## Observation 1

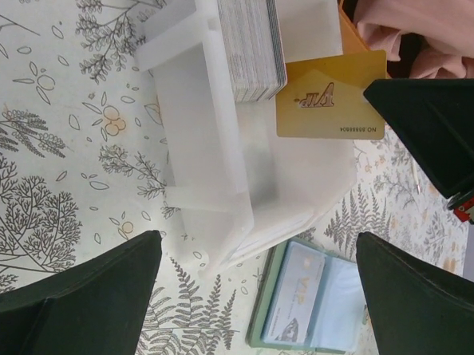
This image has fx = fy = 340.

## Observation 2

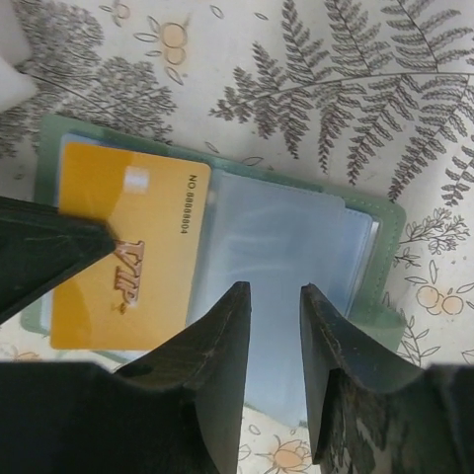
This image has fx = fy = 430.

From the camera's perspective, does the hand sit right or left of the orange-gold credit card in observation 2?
right

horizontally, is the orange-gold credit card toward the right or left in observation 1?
right

